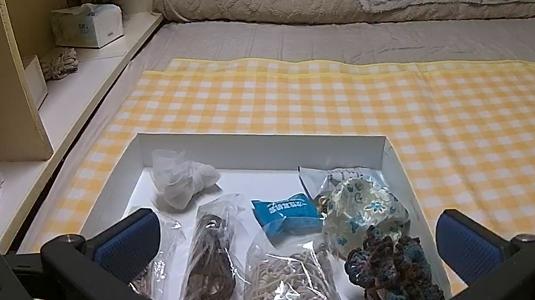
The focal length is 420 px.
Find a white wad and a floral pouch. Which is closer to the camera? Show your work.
White wad: pixel (181, 180), depth ≈ 43.5 cm
Floral pouch: pixel (364, 211), depth ≈ 39.3 cm
Comparison: 39.3 < 43.5
Closer to the camera: floral pouch
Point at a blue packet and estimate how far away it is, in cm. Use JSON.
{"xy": [285, 214], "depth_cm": 41.9}
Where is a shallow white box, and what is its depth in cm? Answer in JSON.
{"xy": [389, 155], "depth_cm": 49.3}
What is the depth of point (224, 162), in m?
0.51
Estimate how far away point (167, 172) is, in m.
0.43
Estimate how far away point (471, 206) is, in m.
0.46
